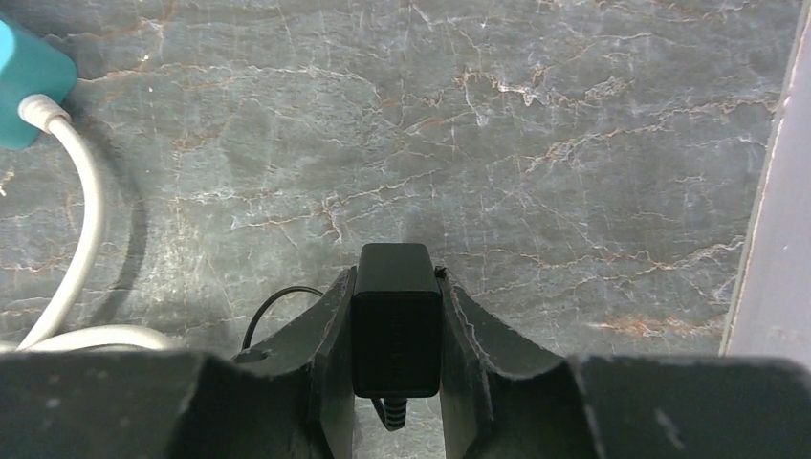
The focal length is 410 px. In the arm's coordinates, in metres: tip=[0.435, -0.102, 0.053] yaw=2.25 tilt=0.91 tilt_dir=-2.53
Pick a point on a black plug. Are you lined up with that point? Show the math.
Black plug: pixel (396, 325)
Going straight down, the gripper lands at: (399, 277)
Gap right in the picture ≈ -0.003 m
Gap up in the picture ≈ -0.010 m
Picture right, in the arm's axes = (cos(yaw), sin(yaw)) = (cos(2.25), sin(2.25)) = (-0.628, 0.778)
Picture up, in the arm's axes = (-sin(yaw), cos(yaw)) = (-0.778, -0.628)
Move = gap right * picture right + gap up * picture up = -0.003 * (-0.628, 0.778) + (-0.010) * (-0.778, -0.628) = (0.010, 0.004) m
Goal = tip + move = (0.435, -0.102) + (0.010, 0.004) = (0.445, -0.098) m
Length of the move = sqrt(0.010^2 + 0.004^2) = 0.011 m
Lined up (within 0.02 m)? 0.011 < 0.02, so yes
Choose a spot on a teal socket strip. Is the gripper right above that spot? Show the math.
Teal socket strip: pixel (30, 81)
Going straight down, the gripper lands at: (399, 277)
Gap right in the picture ≈ -0.148 m
Gap up in the picture ≈ 0.077 m
Picture right, in the arm's axes = (cos(yaw), sin(yaw)) = (cos(2.25), sin(2.25)) = (-0.628, 0.778)
Picture up, in the arm's axes = (-sin(yaw), cos(yaw)) = (-0.778, -0.628)
Move = gap right * picture right + gap up * picture up = -0.148 * (-0.628, 0.778) + 0.077 * (-0.778, -0.628) = (0.033, -0.163) m
Goal = tip + move = (0.435, -0.102) + (0.033, -0.163) = (0.468, -0.265) m
Length of the move = sqrt(0.033^2 + (-0.163)^2) = 0.166 m
Lined up (within 0.02 m)? 0.166 >= 0.02, so no
